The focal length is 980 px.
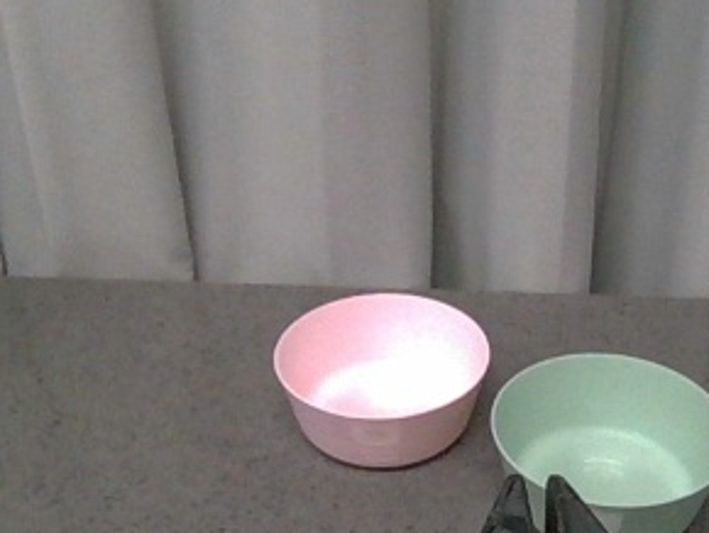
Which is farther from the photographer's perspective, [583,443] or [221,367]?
[221,367]

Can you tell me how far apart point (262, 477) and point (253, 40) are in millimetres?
272

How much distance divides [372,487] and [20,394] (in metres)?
0.236

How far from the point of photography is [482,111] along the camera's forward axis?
25.41 inches

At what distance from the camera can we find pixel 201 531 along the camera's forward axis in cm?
49.7

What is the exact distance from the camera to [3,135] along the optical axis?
0.688m

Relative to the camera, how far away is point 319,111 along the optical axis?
0.633 m

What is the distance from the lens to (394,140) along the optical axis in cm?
64.2

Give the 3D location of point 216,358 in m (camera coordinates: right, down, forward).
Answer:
(-0.088, 0.059, 0.635)

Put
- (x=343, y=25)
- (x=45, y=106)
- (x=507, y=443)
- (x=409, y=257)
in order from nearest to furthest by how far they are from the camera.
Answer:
(x=507, y=443) → (x=343, y=25) → (x=45, y=106) → (x=409, y=257)

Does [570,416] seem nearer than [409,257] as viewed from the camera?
Yes

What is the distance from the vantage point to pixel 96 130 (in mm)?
653

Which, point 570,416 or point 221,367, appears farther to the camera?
point 221,367

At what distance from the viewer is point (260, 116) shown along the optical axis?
0.648 m

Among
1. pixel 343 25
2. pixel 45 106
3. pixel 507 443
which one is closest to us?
pixel 507 443

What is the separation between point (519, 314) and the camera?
670mm

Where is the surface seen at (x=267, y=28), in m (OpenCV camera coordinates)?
(-0.053, -0.148, 0.613)

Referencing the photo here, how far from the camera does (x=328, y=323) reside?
594 millimetres

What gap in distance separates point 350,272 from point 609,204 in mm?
191

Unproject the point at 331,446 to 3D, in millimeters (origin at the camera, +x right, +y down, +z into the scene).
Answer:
(-12, 97, 526)

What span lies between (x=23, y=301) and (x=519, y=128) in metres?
0.368

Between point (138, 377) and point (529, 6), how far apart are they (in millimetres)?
334

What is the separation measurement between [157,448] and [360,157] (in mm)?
226
